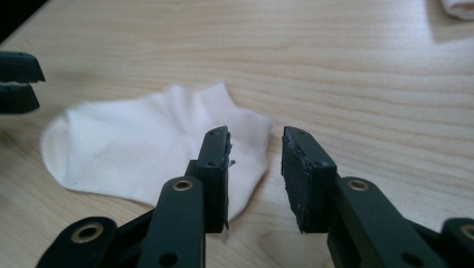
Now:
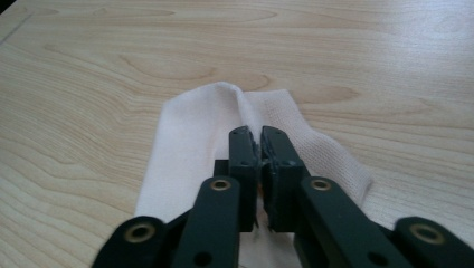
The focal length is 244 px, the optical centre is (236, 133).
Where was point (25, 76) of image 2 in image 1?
[96, 15]
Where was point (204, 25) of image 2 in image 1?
out of view
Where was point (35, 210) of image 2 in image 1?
[121, 67]
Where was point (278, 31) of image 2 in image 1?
out of view
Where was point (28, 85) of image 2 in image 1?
[100, 18]
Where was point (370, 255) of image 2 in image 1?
on the gripper
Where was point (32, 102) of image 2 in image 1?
[106, 25]
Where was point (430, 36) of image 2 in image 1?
out of view
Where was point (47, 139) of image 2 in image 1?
[121, 38]
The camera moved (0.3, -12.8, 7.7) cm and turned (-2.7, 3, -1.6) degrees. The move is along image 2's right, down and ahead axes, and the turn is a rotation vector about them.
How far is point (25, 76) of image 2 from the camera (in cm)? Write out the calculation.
Match in image 1: (96, 15)
Lens distortion: small
Without the rotation = (96, 15) rotated by (2.7, -3, 1.6) degrees = (78, -8)
Parallax in y = -8 − 76 = -84 px
Pixels from centre = -8 − 133 = -141 px
Depth = (focal length × move down − pixels from centre × move ahead) ÷ parallax = (244 × (-12.8) − (-141) × 7.7) ÷ (-84) = (-3123.2 − (-1085.7)) ÷ (-84) = -2037.5 ÷ (-84) = 24.3 cm
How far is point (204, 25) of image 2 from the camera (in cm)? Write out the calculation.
Match in image 1: out of view, so can't triangulate
Estimated depth ≈ 20.0 cm
